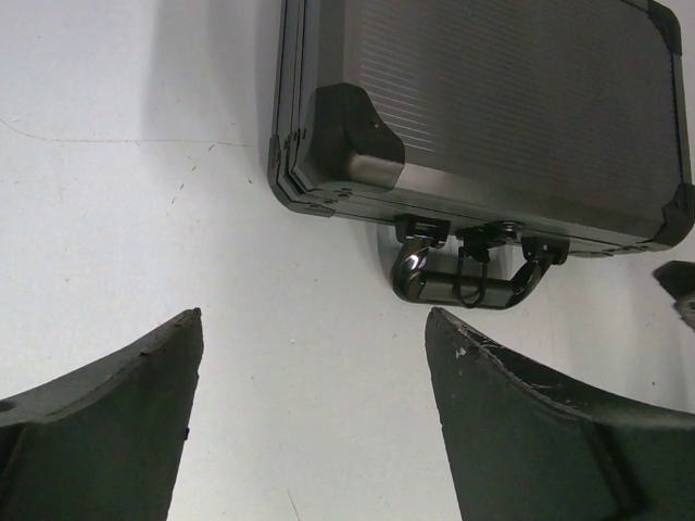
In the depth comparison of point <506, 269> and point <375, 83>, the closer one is point <375, 83>.
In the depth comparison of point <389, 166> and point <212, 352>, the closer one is point <389, 166>.
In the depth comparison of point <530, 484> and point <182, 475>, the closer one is point <530, 484>.
